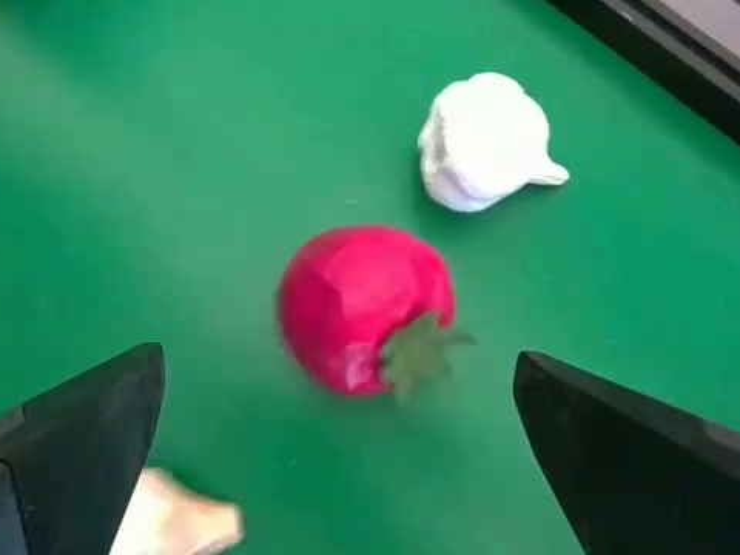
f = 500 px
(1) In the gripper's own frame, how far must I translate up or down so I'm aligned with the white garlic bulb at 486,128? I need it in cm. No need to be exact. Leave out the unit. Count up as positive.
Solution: 4
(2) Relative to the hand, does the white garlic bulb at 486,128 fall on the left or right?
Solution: right
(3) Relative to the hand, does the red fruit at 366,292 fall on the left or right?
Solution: right
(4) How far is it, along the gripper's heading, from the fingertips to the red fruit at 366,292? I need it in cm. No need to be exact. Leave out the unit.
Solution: 6
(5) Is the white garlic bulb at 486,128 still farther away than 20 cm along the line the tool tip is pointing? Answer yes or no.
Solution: no
